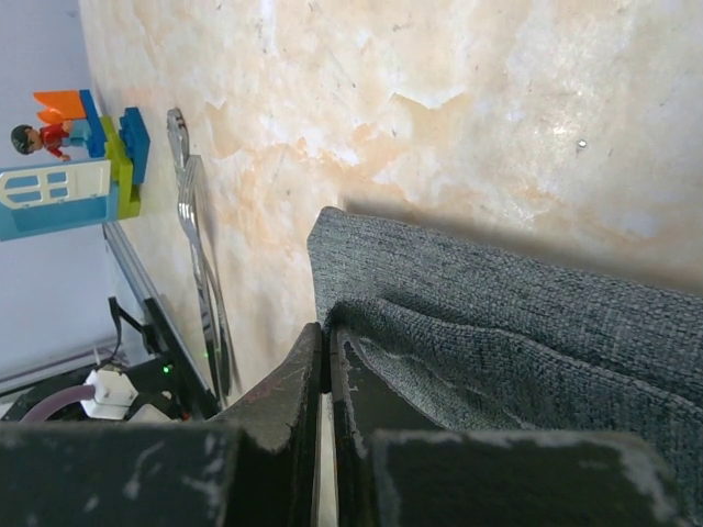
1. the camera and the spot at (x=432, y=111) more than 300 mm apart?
No.
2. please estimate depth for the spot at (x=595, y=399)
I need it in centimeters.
The camera is 9.9 cm from the spot at (x=595, y=399).
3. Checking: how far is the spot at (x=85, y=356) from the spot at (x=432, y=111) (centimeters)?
About 78.3 cm.
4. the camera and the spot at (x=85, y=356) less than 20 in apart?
No.
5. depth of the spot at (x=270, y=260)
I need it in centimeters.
Roughly 23.6 cm.
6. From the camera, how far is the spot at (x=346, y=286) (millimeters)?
165 mm.
